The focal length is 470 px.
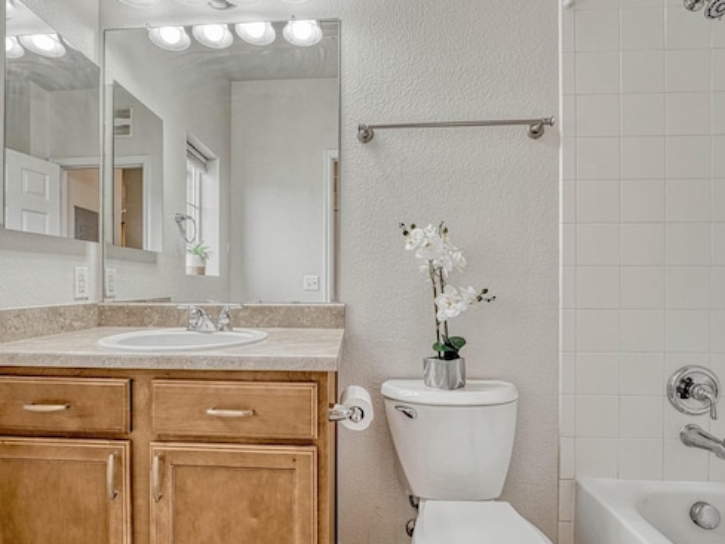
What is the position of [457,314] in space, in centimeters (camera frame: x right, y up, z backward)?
(31, -14, -159)

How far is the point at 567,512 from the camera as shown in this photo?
5.50 feet

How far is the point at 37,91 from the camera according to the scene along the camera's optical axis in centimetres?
141

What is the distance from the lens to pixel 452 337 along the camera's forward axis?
5.37 ft

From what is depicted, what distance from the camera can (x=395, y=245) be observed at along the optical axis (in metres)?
1.73

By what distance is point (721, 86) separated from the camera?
1.69m

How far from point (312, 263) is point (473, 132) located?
0.74 metres

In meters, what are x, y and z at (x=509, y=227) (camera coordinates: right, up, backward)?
(0.51, 0.15, -1.72)

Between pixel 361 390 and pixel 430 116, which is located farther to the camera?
pixel 430 116

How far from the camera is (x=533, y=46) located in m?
1.74

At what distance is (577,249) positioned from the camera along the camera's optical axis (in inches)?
66.6

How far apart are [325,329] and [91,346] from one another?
29.8 inches

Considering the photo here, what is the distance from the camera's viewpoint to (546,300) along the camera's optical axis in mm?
1710

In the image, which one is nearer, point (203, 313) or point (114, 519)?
point (114, 519)

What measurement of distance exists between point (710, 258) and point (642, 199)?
0.97 feet

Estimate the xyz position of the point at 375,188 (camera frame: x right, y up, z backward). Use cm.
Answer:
(4, 30, -173)

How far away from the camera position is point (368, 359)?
1.72 meters

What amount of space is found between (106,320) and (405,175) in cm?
124

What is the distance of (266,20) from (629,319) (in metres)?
1.68

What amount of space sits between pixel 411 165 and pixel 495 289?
536mm

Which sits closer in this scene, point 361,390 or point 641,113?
point 361,390
